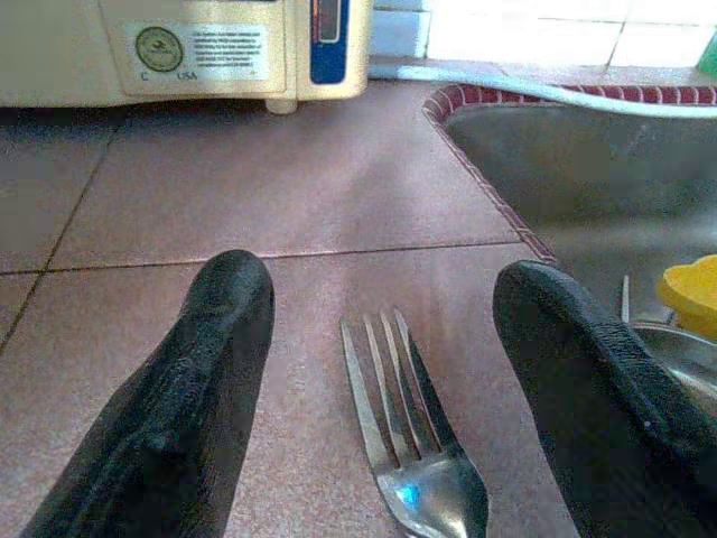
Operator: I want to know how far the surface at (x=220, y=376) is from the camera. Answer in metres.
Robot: 0.065 metres.
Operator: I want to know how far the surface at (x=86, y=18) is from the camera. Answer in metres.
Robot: 0.189 metres.
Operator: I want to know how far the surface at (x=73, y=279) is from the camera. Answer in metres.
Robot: 0.152 metres.
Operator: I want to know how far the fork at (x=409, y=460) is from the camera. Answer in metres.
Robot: 0.116 metres.
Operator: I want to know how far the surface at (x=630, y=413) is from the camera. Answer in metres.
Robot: 0.060 metres.
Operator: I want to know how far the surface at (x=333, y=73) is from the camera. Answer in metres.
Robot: 0.234 metres.
